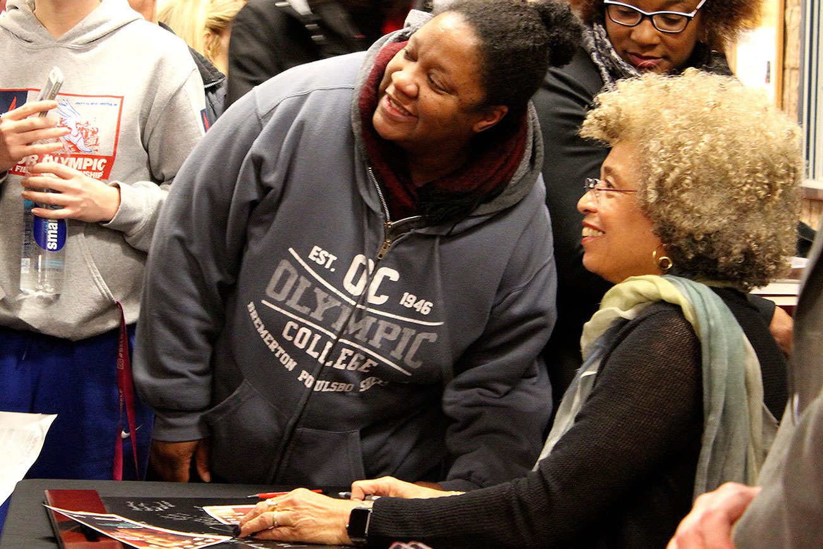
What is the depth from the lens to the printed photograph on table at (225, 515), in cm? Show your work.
Opposite edges: (202, 508), (254, 507)
Actual size across the view ≈ 7.2 cm
Apparent size = √((254 − 202)² + (508 − 507)²) = 52 px
Focal length ≈ 2110 px
Depth = focal length × actual size ÷ apparent size = 2110 × 7.2 ÷ 52 = 292.2 cm
